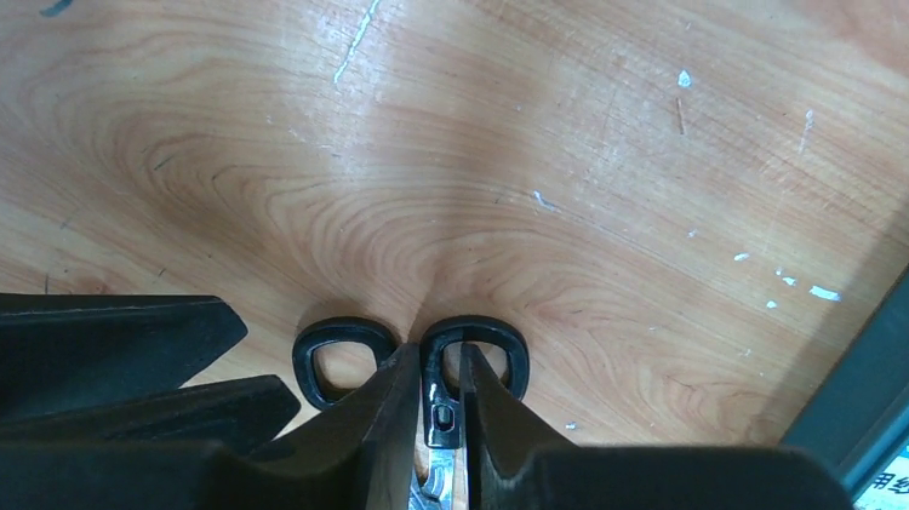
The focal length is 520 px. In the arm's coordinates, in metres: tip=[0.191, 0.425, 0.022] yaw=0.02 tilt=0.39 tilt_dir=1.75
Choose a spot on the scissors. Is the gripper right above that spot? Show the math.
Scissors: pixel (469, 327)
Going straight down, the gripper lands at: (438, 355)
Offset right in the picture ~ 0.009 m
Offset up in the picture ~ 0.010 m
Picture right, in the arm's axes = (cos(yaw), sin(yaw)) = (cos(0.02), sin(0.02)) = (1.000, 0.020)
Picture up, in the arm's axes = (-sin(yaw), cos(yaw)) = (-0.020, 1.000)
Move = offset right * picture right + offset up * picture up = 0.009 * (1.000, 0.020) + 0.010 * (-0.020, 1.000) = (0.009, 0.010) m
Target = tip + move = (0.191, 0.425) + (0.009, 0.010) = (0.200, 0.435) m
Distance to move = sqrt(0.009**2 + 0.010**2) = 0.013 m
Lined up (within 0.02 m)? 0.013 < 0.02, so yes
